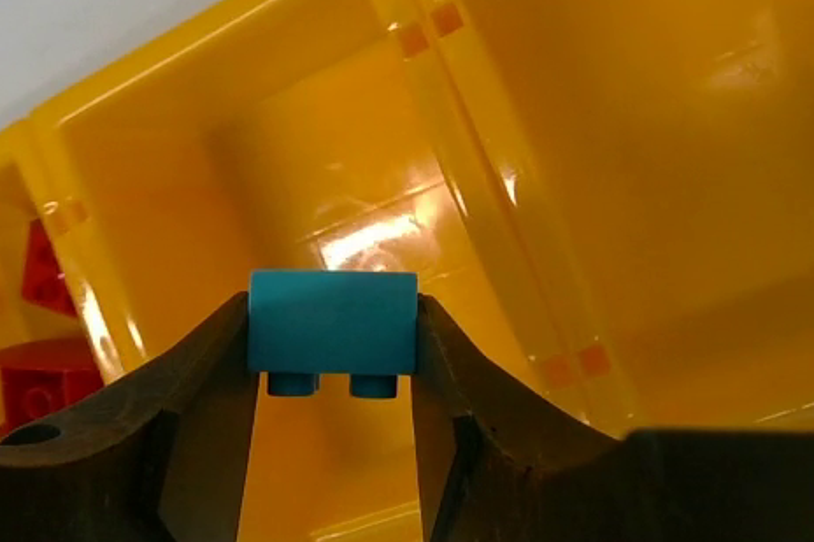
What's the straight-line gap from fingertip to the small teal brick?
~1.6 cm
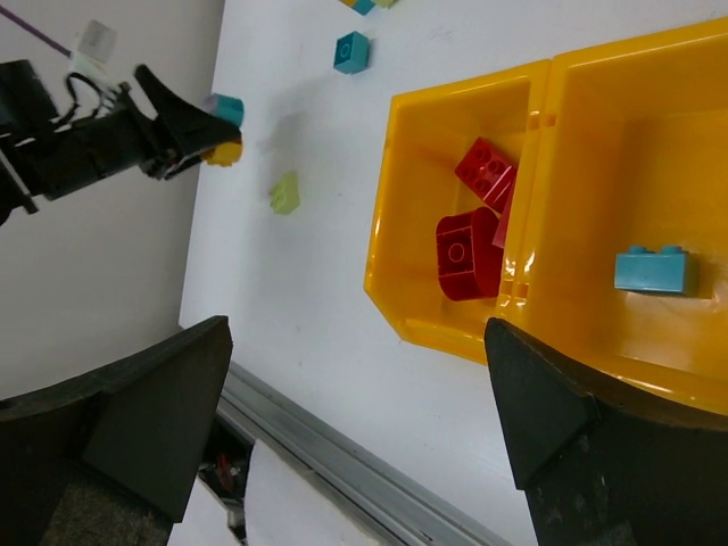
What's the straight-line gap from fingertip to the teal brick?
~16.5 cm
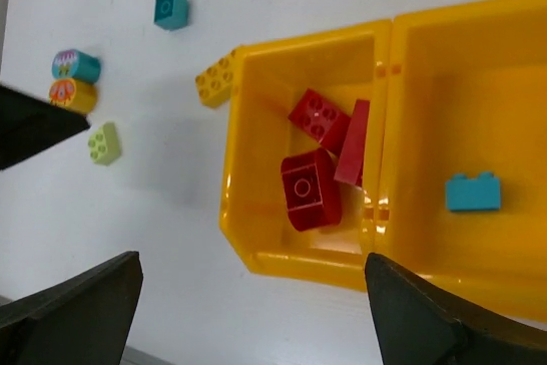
What's the straight-line gap from fingertip to the tray located at (230, 174)?
~15.7 cm
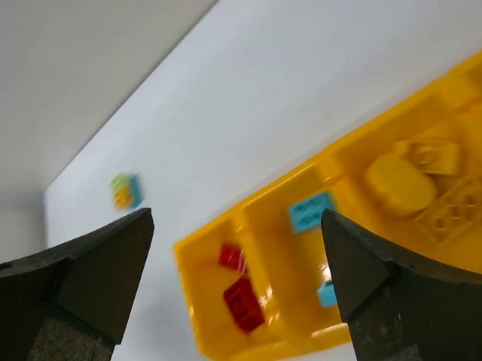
What's the straight-line gap from fingertip to the blue bricks located at (309, 213)?
~20.1 cm
